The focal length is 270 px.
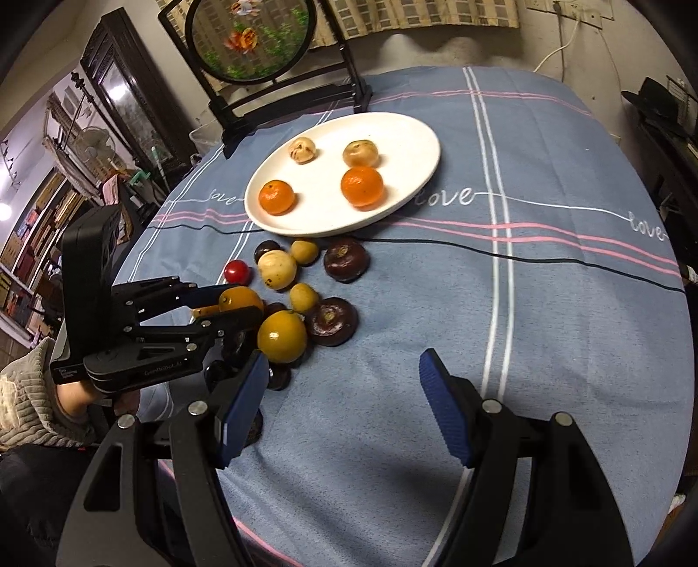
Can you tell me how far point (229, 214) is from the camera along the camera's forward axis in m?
0.388

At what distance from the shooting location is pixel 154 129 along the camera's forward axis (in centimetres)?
112.8

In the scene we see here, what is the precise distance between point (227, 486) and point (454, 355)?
0.217 metres

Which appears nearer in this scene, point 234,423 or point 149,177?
point 234,423

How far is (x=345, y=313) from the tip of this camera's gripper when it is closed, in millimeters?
83

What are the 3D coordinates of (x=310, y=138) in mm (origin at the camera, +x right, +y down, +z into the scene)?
(-57, -236, 384)

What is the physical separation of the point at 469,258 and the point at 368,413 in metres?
0.147

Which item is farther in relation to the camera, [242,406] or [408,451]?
[408,451]

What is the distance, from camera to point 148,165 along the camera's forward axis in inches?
55.56

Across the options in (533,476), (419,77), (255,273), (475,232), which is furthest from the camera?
(419,77)

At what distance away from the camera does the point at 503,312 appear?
0.174 meters

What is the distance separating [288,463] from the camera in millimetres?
171

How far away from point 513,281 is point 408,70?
0.606 meters

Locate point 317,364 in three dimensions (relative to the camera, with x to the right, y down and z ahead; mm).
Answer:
(-23, 64, 210)

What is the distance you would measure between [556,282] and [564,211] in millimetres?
86

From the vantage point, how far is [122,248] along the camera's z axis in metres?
1.536

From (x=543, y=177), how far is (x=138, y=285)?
0.420m

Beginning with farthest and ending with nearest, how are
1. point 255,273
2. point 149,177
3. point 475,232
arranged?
point 149,177 → point 255,273 → point 475,232

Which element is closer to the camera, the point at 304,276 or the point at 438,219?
the point at 438,219

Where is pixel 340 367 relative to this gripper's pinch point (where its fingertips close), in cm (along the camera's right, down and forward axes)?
(-0.5, 2.7, 7.2)

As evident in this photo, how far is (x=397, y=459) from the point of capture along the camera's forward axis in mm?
150

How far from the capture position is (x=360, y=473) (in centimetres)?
15.3

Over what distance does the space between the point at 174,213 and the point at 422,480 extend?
0.608 m

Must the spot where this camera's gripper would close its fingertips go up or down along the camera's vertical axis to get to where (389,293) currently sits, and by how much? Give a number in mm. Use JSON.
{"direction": "up", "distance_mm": 30}

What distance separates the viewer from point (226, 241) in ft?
1.162

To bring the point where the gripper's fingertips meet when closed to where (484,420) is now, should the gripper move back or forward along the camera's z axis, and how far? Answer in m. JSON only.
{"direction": "back", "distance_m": 0.061}

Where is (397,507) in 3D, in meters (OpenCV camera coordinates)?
(0.035, 0.149, 0.131)
